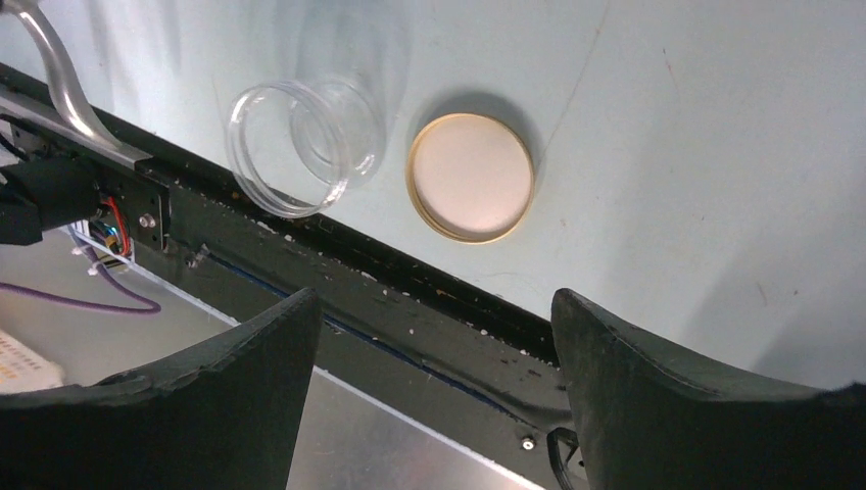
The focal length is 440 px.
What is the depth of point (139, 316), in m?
0.50
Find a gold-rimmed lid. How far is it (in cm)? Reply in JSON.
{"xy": [470, 176], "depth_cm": 28.6}
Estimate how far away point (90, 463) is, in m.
0.06
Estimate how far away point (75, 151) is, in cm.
41.7
